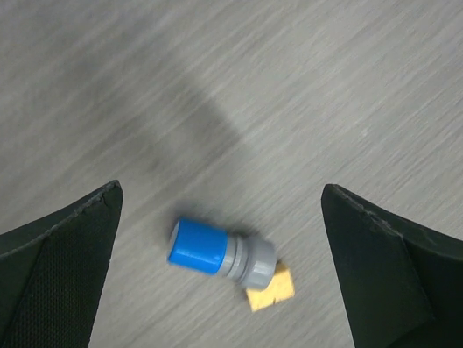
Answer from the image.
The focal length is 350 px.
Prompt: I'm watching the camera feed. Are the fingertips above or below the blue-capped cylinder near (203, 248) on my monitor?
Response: above

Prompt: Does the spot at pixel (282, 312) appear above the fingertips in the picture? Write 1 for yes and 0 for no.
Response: 0

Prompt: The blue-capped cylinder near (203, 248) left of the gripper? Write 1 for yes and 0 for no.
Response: 1

